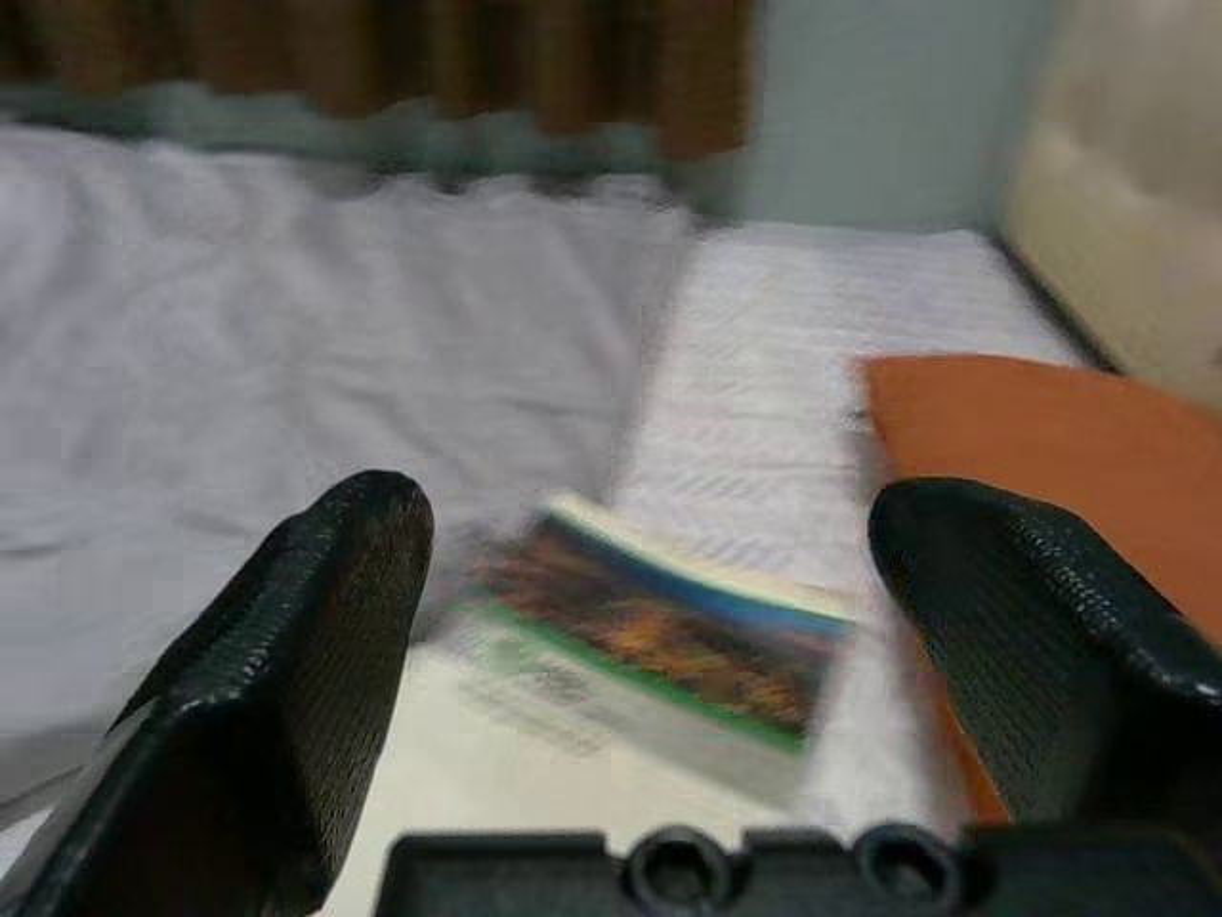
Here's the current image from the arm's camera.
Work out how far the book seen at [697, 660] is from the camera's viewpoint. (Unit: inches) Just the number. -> 16.6
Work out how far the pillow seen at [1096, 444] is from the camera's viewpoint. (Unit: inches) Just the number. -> 17.1
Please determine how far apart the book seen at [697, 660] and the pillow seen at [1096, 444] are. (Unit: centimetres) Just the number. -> 25.5
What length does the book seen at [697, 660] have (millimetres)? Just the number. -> 198
